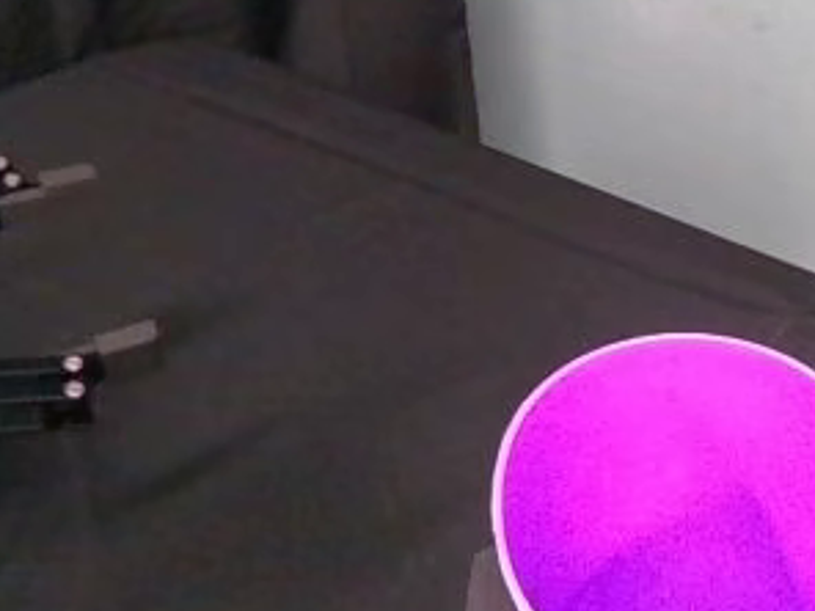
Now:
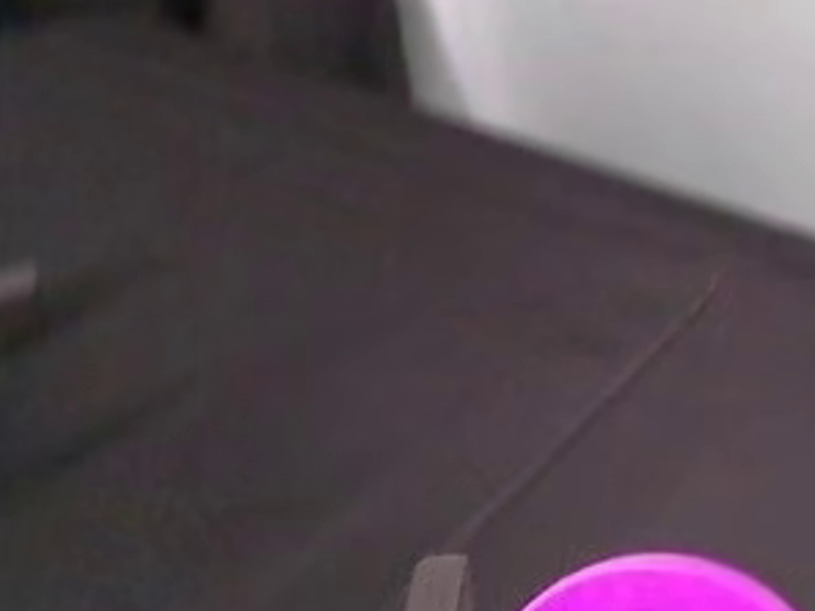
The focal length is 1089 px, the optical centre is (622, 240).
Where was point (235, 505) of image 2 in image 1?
[318, 540]
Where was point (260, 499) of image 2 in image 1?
[341, 536]
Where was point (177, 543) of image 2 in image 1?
[264, 575]
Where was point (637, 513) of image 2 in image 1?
hidden
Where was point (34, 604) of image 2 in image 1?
out of view
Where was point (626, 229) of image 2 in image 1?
[689, 283]
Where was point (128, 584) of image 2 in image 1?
out of view
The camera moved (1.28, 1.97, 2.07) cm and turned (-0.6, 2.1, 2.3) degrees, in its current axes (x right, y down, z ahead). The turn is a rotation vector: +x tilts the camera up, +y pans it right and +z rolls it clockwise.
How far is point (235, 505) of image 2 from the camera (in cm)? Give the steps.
Match in image 1: (318, 540)
Lens distortion: small
Without the rotation = (318, 540) rotated by (0.6, -2.1, -2.3) degrees = (288, 544)
Parallax in x = 288 − 235 = 53 px
Pixels from centre = 288 − 622 = -334 px
Depth = (focal length × move right − pixels from centre × move ahead) / parallax = (1089 × 1.28 − (-334) × 2.07) / 53 = (1393.92 − (-691.38)) / 53 = 2085.3 / 53 = 39.3 cm
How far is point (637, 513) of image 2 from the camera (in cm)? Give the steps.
Match in image 1: hidden, so can't triangulate
Depth by eye ≈ 37.1 cm
